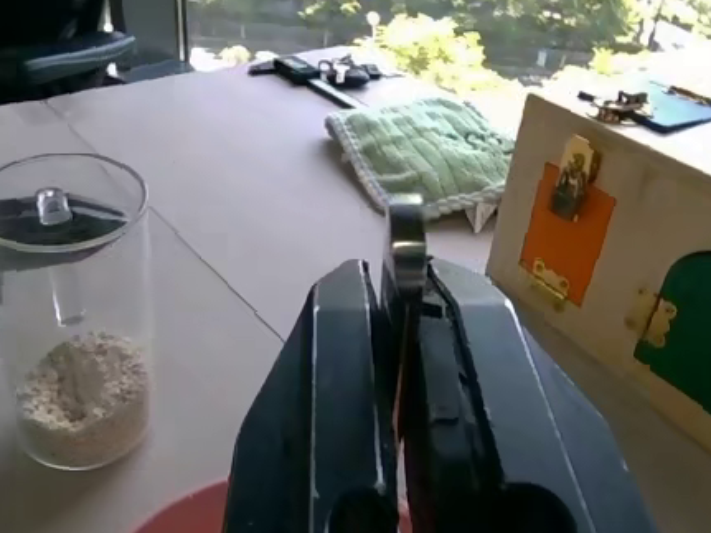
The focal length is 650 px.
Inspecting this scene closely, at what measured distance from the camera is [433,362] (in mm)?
71

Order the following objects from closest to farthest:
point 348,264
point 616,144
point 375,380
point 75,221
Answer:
point 375,380
point 348,264
point 75,221
point 616,144

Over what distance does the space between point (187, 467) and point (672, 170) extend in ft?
0.880

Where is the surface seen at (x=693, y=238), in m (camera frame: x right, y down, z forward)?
(0.159, -0.013, 0.316)

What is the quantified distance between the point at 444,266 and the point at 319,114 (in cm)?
59.5

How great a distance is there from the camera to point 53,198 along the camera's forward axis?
0.263 metres

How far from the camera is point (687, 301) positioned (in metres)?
0.329

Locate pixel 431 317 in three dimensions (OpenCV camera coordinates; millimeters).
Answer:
(9, 6, 79)

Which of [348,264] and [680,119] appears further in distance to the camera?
[680,119]

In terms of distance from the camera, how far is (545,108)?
36.6 centimetres

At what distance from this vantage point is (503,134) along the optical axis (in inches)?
22.66

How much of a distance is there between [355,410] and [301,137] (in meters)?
0.564

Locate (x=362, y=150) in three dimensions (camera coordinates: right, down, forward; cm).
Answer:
(0.5, -9.6, 55.1)

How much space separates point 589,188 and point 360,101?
385 mm

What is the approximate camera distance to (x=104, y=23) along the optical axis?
2.934 feet

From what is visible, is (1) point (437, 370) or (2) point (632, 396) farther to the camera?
(2) point (632, 396)

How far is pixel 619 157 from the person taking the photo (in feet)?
1.103

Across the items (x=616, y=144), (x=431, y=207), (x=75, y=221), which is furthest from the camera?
(x=431, y=207)

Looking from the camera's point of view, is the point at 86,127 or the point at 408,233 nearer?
the point at 408,233

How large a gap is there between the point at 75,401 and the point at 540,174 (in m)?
0.270

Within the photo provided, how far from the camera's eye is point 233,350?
371mm

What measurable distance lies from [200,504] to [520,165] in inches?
10.26

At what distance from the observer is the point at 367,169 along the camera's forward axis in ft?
1.754
